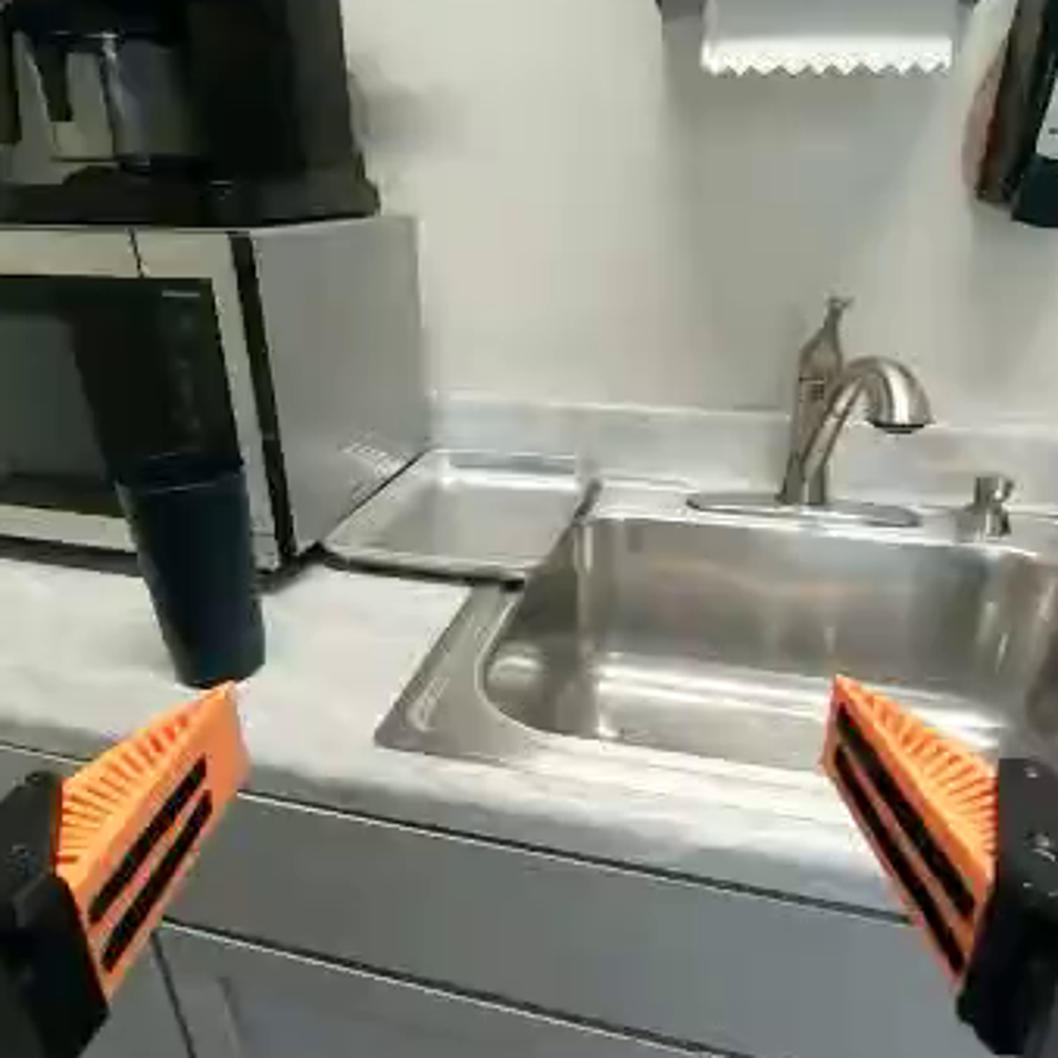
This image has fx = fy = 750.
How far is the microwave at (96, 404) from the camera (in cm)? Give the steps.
Actual size ≈ 29.1 cm
Edges: (93, 229), (100, 545)
Size in the image = √((100 - 93)² + (545 - 229)²) = 316 px
Depth = focal length × actual size / size in the image = 750 × 29.1 / 316 = 69.1 cm
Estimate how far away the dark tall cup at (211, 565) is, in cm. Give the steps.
Actual size ≈ 7.2 cm
Edges: (147, 580), (250, 556)
Size in the image = √((250 - 147)² + (580 - 556)²) = 106 px
Depth = focal length × actual size / size in the image = 750 × 7.2 / 106 = 50.9 cm
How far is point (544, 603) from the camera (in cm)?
76.1
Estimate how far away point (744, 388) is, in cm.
94.1
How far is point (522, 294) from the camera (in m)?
0.959
